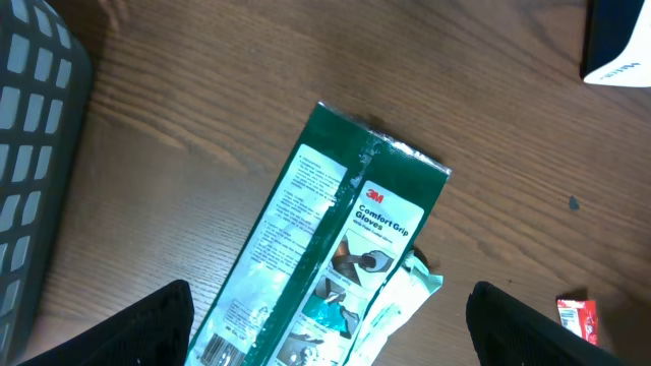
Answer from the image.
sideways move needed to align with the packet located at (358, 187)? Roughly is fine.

3 cm right

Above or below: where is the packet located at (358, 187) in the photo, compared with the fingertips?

above

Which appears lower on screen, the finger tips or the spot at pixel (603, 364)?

the spot at pixel (603, 364)

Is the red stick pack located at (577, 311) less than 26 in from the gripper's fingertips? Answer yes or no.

yes

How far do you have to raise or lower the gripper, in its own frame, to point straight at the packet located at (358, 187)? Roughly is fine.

6 cm down

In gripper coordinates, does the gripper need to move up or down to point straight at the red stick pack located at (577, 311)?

down

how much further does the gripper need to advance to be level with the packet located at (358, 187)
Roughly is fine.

20 cm

